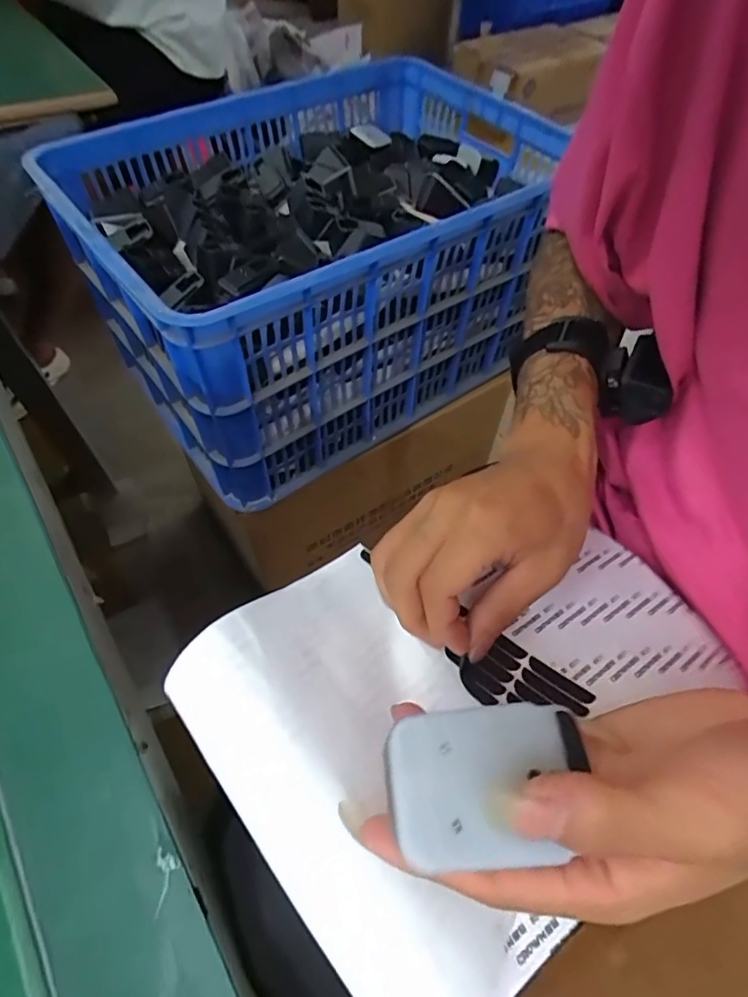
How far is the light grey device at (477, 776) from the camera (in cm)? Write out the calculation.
Opposite edges: (384, 770), (589, 770)
Actual span ≈ 6.4 cm
Span in pixels = 589 - 384 = 205 px
Focal length ≈ 520 px
Depth = focal length × actual span / span in pixels = 520 × 6.4 / 205 = 16.2 cm
